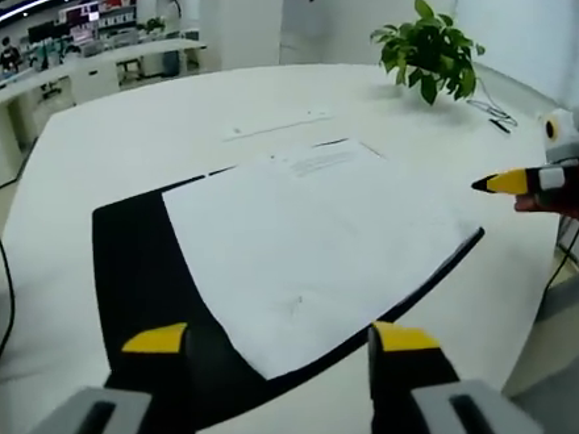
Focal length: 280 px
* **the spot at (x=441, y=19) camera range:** 68.5 cm
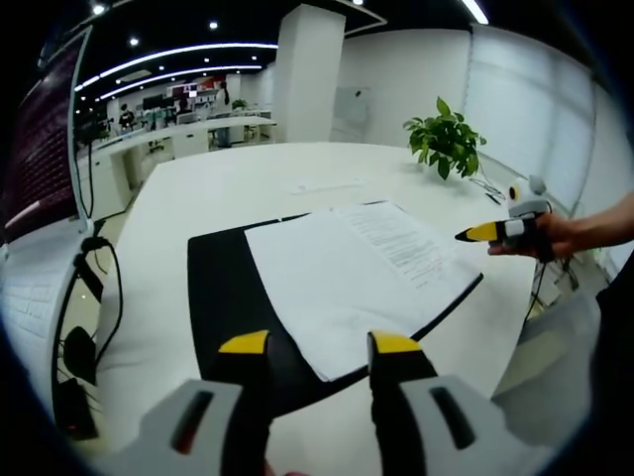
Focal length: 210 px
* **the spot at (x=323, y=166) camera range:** 74.1 cm
